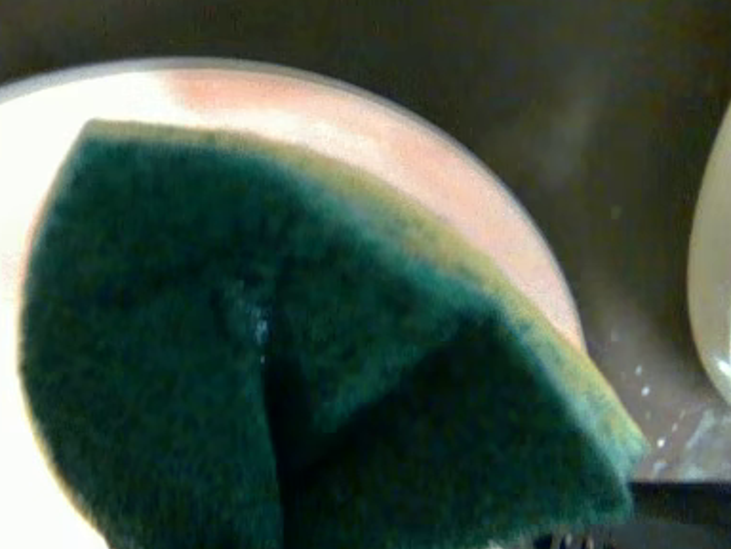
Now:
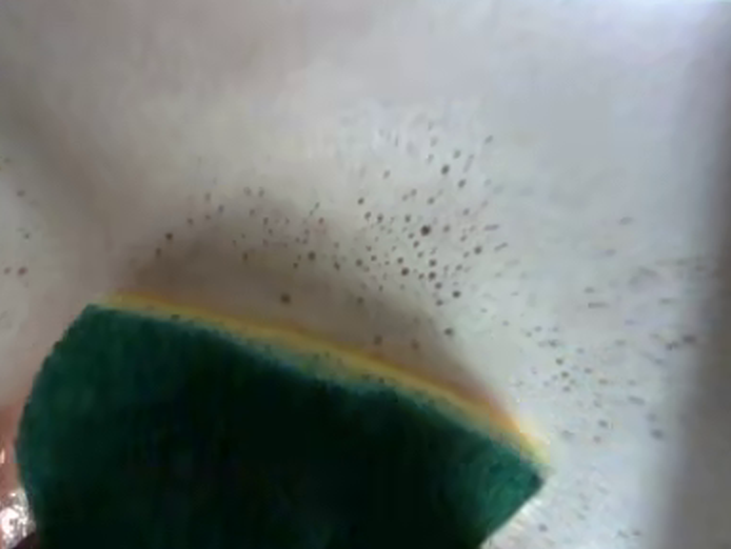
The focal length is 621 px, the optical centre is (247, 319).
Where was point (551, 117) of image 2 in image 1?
out of view
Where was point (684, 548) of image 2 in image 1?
out of view
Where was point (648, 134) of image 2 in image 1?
out of view
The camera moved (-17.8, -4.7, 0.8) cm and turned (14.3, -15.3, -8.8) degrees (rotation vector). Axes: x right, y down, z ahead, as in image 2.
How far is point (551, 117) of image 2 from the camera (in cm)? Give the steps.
Match in image 1: out of view, so can't triangulate
Estimated depth ~ 9.7 cm
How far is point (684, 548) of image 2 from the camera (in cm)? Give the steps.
Match in image 1: out of view, so can't triangulate
Estimated depth ~ 10.2 cm
